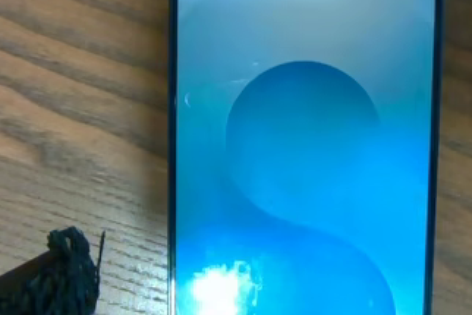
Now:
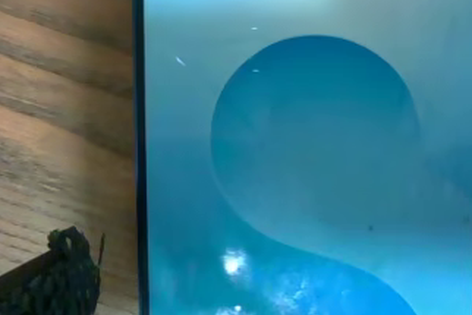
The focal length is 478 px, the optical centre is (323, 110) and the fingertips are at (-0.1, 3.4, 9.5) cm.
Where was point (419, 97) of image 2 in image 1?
[379, 105]
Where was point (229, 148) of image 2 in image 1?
[239, 145]
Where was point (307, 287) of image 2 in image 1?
[297, 252]
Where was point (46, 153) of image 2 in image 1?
[96, 152]
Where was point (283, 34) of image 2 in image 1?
[280, 60]
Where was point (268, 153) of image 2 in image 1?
[268, 148]
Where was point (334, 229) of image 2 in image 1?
[317, 206]
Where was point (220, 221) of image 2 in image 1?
[233, 203]
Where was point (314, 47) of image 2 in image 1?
[302, 70]
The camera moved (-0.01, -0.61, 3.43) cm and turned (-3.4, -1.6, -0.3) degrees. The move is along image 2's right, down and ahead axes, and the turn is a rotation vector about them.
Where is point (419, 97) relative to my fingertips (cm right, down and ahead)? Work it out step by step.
In image 1: (379, 105)
Lens distortion: small
With the camera's turn undone = (379, 105) rotated by (3.4, 1.6, 0.3) degrees = (393, 77)
Parallax in x = 393 − 419 = -26 px
Pixels from centre = 393 − 323 = 70 px
Depth = (focal length × move right − pixels from centre × move ahead) / parallax = (478 × (-0.01) − 70 × 3.43) / (-26) = (-4.78 − 240.1) / (-26) = -244.88 / (-26) = 9.4 cm
Right of the camera = (x − centre x) × depth / focal length = (419 − 323) × 9.4 / 478 = 1.9 cm
Down from the camera = (y − centre y) × depth / focal length = (97 − 110) × 9.4 / 478 = -0.3 cm
Offset = (right, down, depth) − fingertips = (1.9, -0.3, 9.4) − (-0.1, 3.4, 9.5) = (2.0, -3.7, -0.1) cm
Would closing now pinch that exact spot? no
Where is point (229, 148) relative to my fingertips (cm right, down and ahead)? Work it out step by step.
In image 1: (239, 145)
Lens distortion: small
With the camera's turn undone = (239, 145) rotated by (3.4, 1.6, 0.3) degrees = (253, 116)
Parallax in y = 116 − 148 = -32 px
Pixels from centre = 116 − 110 = 6 px
Depth = (focal length × move down − pixels from centre × move ahead) / parallax = (478 × (-0.61) − 6 × 3.43) / (-32) = (-291.58 − 20.58) / (-32) = -312.16 / (-32) = 9.8 cm
Right of the camera = (x − centre x) × depth / focal length = (229 − 323) × 9.8 / 478 = -1.9 cm
Down from the camera = (y − centre y) × depth / focal length = (148 − 110) × 9.8 / 478 = 0.8 cm
Offset = (right, down, depth) − fingertips = (-1.9, 0.8, 9.8) − (-0.1, 3.4, 9.5) = (-1.8, -2.6, 0.3) cm
Would closing now pinch that exact spot? no
